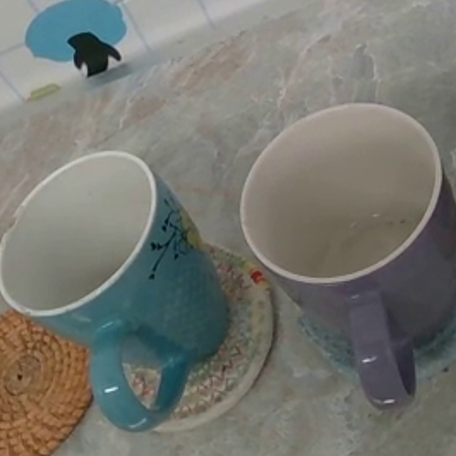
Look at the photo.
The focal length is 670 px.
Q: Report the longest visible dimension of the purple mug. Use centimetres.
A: 11.5 cm
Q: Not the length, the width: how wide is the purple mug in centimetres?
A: 7.7 cm
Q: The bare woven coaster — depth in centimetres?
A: 38.4 cm
